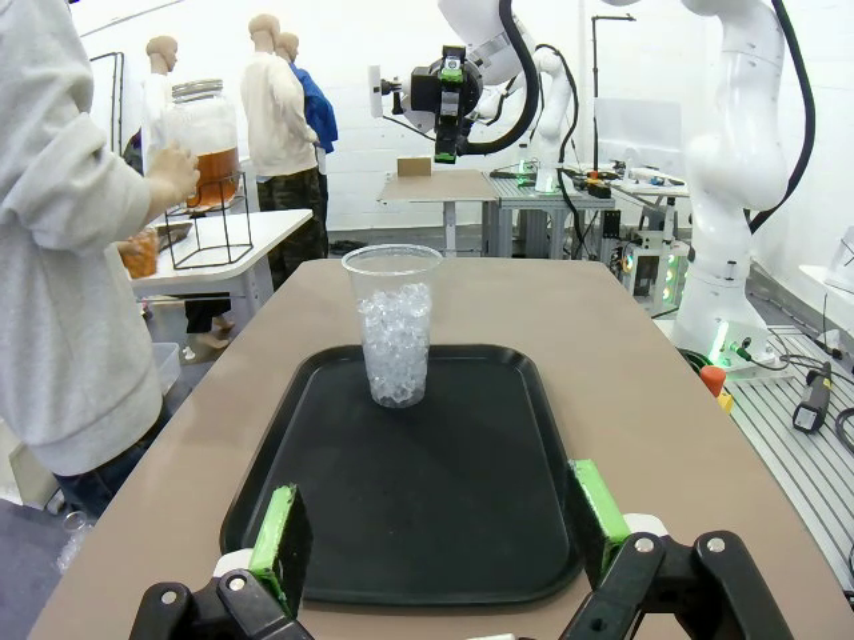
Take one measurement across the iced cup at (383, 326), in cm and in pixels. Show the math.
Physical span ≈ 15.4 cm
Edge pixels: (374, 398), (394, 245)
Apparent span = √((394 − 374)² + (398 − 245)²) = 154 px
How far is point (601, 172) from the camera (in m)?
2.541
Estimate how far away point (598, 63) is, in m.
3.511
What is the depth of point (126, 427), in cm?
54.3
